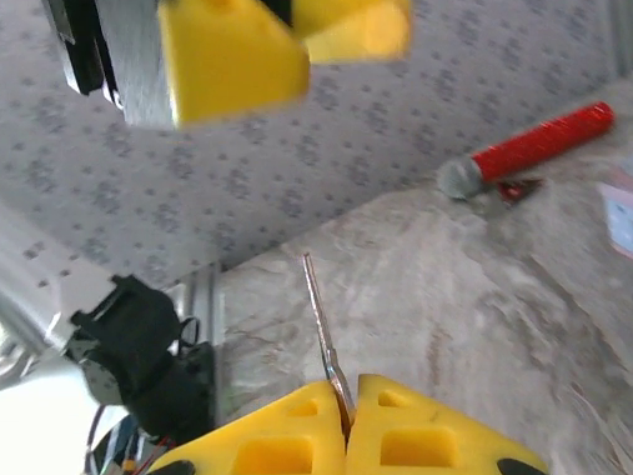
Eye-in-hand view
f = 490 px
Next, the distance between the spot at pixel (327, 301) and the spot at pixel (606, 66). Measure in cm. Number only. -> 61.7
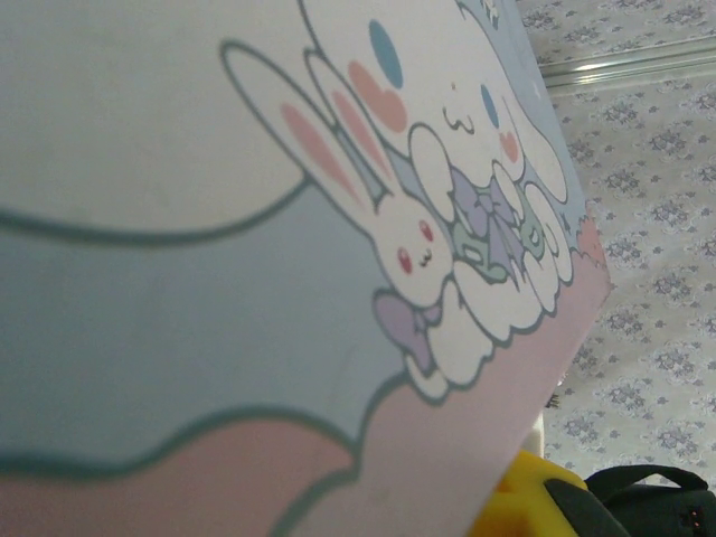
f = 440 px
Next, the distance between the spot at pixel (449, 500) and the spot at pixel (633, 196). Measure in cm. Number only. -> 79.3
